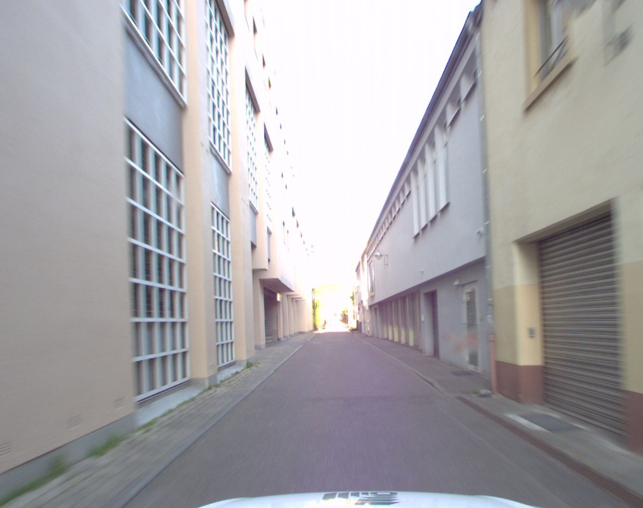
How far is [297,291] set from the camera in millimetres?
38715

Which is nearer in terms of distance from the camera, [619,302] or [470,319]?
[619,302]

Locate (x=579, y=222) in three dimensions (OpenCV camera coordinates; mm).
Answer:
(3645, -438, 6359)

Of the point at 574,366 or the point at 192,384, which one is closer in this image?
the point at 574,366

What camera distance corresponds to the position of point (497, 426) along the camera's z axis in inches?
240

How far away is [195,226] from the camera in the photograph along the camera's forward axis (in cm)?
1018

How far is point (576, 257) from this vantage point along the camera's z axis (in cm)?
674

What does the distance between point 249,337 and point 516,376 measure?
9.09 meters

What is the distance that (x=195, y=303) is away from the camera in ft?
32.6

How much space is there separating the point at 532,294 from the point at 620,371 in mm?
3038

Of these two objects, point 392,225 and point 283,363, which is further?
point 392,225

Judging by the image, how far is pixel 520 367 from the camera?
304 inches

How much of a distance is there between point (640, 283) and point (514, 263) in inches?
132

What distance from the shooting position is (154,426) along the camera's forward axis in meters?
6.21

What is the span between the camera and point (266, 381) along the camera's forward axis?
36.9 feet

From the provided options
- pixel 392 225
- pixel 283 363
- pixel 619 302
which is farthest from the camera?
pixel 392 225

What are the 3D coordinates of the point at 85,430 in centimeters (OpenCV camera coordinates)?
(-251, 186, 485)

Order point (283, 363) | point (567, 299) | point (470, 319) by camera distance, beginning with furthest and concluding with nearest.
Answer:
point (283, 363) > point (470, 319) > point (567, 299)

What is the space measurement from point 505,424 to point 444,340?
7.64 meters

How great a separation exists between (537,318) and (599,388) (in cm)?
194

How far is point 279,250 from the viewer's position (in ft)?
82.8

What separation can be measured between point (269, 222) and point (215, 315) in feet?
44.0

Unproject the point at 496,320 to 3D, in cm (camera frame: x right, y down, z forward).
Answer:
(347, 131, 884)
